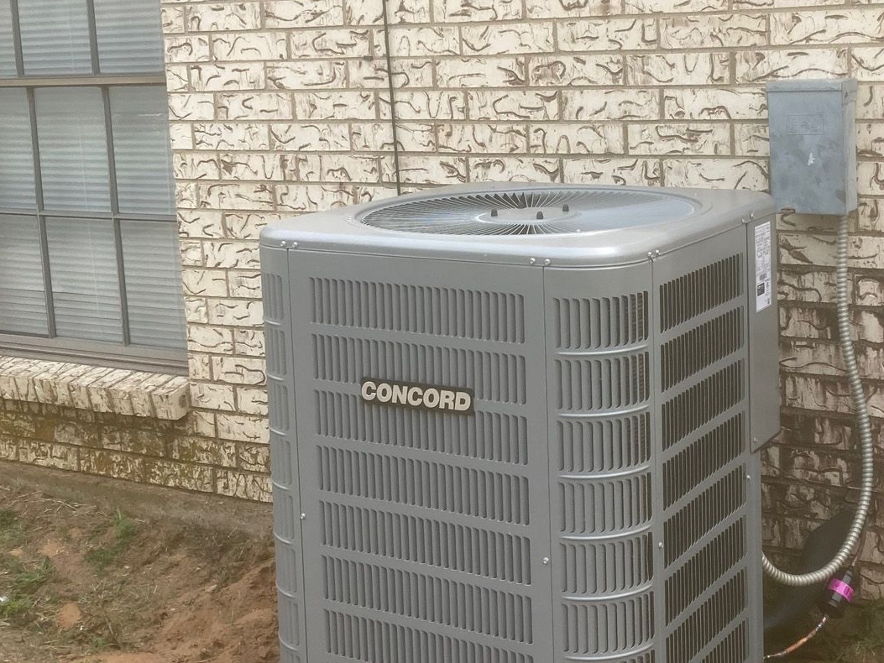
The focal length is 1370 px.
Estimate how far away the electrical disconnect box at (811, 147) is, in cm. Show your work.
Endpoints: (811, 80), (814, 213)
Actual size: about 34.1 cm
Apparent size = sqrt((814 - 811)^2 + (213 - 80)^2) = 133 px
Depth = focal length * actual size / apparent size = 1370 * 34.1 / 133 = 351.3 cm
